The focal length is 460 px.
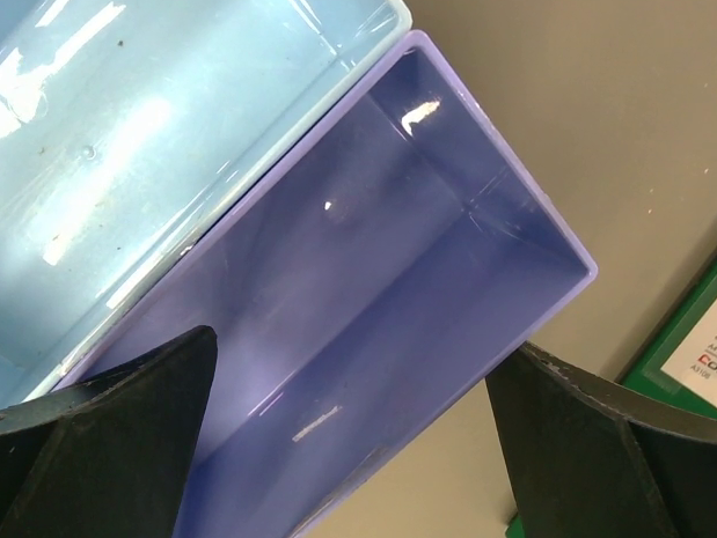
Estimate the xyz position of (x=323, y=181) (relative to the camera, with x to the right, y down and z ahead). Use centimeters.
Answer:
(-1.2, -3.1, 16.0)

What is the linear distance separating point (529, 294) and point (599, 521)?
0.055m

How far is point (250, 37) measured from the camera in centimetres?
14.3

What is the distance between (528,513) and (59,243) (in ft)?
0.539

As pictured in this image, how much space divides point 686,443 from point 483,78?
137 millimetres

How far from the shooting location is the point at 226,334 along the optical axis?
0.173m

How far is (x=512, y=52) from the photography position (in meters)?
0.160

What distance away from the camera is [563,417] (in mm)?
92

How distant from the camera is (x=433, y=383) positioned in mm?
125

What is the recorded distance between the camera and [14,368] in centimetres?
16.3

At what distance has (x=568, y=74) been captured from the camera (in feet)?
0.542

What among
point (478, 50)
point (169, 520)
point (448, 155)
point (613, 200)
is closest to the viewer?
point (169, 520)

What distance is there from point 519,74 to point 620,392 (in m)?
0.119

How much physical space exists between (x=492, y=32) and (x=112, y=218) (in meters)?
0.145

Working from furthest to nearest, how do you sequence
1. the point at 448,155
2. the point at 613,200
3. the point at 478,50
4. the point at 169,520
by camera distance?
the point at 613,200, the point at 478,50, the point at 448,155, the point at 169,520

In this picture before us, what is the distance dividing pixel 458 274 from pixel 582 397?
66 millimetres

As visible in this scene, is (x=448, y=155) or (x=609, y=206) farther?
(x=609, y=206)

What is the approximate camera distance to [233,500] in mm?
155

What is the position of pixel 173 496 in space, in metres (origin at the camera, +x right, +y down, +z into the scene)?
(-0.047, 0.058, 0.114)

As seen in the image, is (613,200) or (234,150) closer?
(234,150)

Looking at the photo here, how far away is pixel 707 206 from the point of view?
193 millimetres

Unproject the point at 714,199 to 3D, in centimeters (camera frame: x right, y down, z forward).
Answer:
(15.2, -3.0, 19.2)

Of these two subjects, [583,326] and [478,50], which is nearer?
[478,50]
